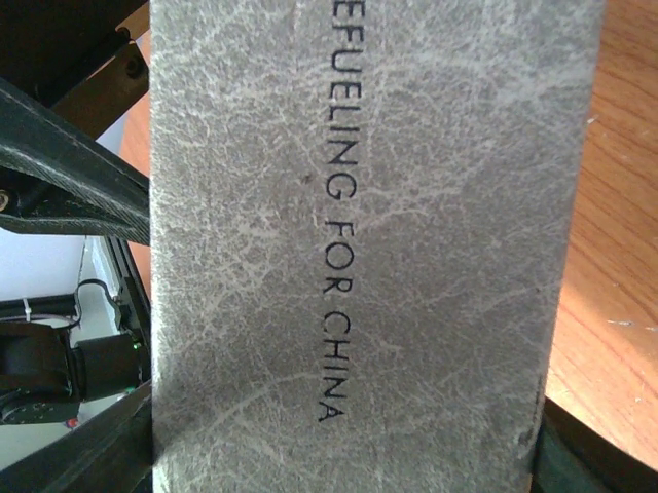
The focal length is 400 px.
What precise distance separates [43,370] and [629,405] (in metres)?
0.424

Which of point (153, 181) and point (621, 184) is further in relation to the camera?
point (621, 184)

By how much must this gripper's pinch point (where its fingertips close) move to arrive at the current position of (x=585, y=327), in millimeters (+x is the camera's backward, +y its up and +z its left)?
(-37, 5, -84)

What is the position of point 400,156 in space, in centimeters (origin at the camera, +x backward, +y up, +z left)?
(-5.6, 1.2, -1.0)

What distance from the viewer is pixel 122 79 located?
0.458 ft

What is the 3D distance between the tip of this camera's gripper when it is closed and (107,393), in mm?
405

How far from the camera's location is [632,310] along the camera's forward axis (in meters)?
0.122

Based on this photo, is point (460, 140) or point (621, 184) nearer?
point (460, 140)

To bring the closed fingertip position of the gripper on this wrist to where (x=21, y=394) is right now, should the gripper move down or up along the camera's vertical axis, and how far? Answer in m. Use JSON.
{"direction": "down", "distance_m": 0.096}

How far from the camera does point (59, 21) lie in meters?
0.122

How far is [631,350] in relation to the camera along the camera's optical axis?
0.123 metres

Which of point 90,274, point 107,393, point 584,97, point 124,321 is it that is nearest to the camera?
point 584,97

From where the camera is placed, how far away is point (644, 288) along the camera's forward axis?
120 mm

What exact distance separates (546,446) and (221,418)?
5.1cm

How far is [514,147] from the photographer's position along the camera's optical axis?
5.5 cm

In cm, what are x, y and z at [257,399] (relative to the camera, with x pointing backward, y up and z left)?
(-6.3, -2.4, 1.1)

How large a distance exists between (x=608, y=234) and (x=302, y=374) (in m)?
0.115

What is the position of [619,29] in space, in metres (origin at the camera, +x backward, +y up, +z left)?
(-0.122, 0.066, -0.089)

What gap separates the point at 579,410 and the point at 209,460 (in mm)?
127

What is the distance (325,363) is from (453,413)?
2.1cm

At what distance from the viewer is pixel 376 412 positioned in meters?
0.062

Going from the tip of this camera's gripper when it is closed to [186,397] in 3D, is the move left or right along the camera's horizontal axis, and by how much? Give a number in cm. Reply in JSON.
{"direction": "left", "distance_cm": 2.4}

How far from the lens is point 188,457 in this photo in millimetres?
66

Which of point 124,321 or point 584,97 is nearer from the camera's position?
point 584,97

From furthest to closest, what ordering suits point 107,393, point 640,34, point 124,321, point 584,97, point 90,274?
point 90,274, point 124,321, point 107,393, point 640,34, point 584,97

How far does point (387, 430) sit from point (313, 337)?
0.019m

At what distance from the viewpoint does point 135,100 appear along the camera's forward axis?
147 millimetres
